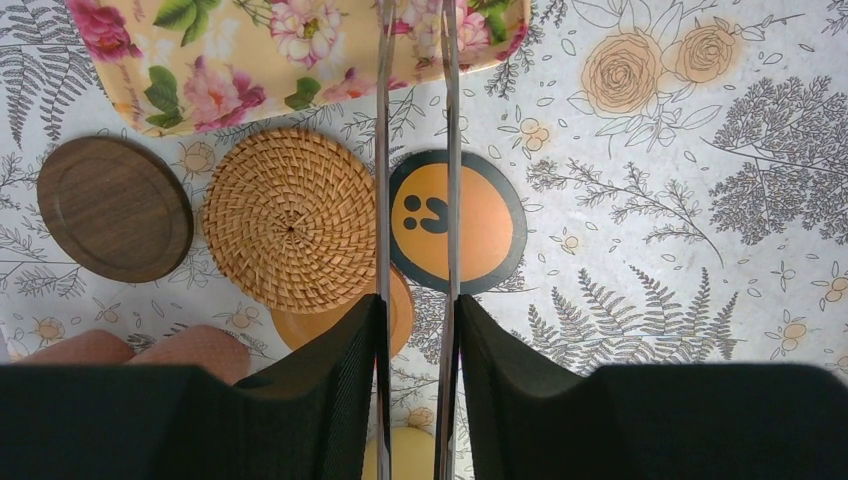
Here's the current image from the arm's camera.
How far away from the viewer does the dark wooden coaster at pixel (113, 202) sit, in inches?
Maybe 9.8 in.
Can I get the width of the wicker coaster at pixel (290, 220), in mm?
It measures about 100 mm.
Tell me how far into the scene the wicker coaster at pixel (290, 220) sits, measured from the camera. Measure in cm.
24.3 cm.
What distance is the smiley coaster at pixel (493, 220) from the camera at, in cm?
Around 24.7 cm.
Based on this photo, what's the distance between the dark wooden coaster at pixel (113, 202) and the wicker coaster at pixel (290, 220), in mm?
Looks like 106 mm.
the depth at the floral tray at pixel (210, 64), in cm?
The camera is 22.1 cm from the floral tray at pixel (210, 64).
